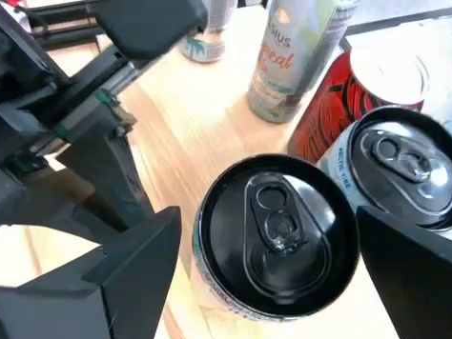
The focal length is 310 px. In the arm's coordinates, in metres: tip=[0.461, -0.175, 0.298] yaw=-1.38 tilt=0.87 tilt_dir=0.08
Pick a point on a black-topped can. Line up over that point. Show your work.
Black-topped can: pixel (277, 233)
Spot straight below the gripper: (276, 222)
Gap right in the image ≈ -0.001 m
Gap up in the image ≈ -0.006 m
Image right, in the arm's axes = (cos(yaw), sin(yaw)) = (cos(-1.38), sin(-1.38)) = (0.190, -0.982)
Image up, in the arm's axes = (-sin(yaw), cos(yaw)) = (0.982, 0.190)
Move = gap right * image right + gap up * image up = -0.001 * (0.190, -0.982) + (-0.006) * (0.982, 0.190) = (-0.006, 0.000) m
Target = tip + move = (0.461, -0.175) + (-0.006, 0.000) = (0.455, -0.175) m
Distance to move = sqrt((-0.006)^2 + 0.000^2) = 0.006 m
Lined up before the move (within 0.02 m)? 0.006 < 0.02, so yes
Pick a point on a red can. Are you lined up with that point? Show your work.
Red can: pixel (377, 82)
Spot straight below the gripper: (276, 222)
Gap right in the image ≈ 0.070 m
Gap up in the image ≈ 0.099 m
Image right, in the arm's axes = (cos(yaw), sin(yaw)) = (cos(-1.38), sin(-1.38)) = (0.190, -0.982)
Image up, in the arm's axes = (-sin(yaw), cos(yaw)) = (0.982, 0.190)
Move = gap right * image right + gap up * image up = 0.070 * (0.190, -0.982) + 0.099 * (0.982, 0.190) = (0.111, -0.050) m
Target = tip + move = (0.461, -0.175) + (0.111, -0.050) = (0.572, -0.225) m
Distance to move = sqrt(0.111^2 + (-0.050)^2) = 0.122 m
Lined up (within 0.02 m)? 0.122 >= 0.02, so no
